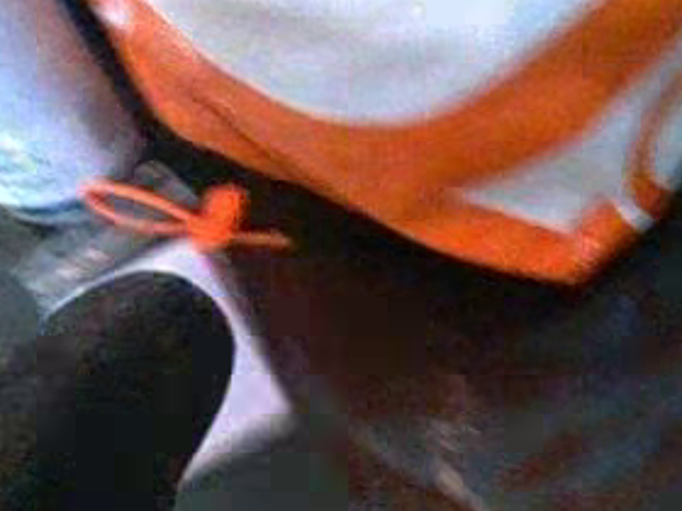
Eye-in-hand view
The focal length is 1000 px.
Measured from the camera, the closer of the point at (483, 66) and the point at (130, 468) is the point at (130, 468).
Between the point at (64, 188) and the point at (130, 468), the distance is 28.4 cm.
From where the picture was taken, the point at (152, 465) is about 8.3 cm away.
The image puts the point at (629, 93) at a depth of 25.2 cm.
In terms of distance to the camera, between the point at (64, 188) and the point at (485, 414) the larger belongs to the point at (64, 188).
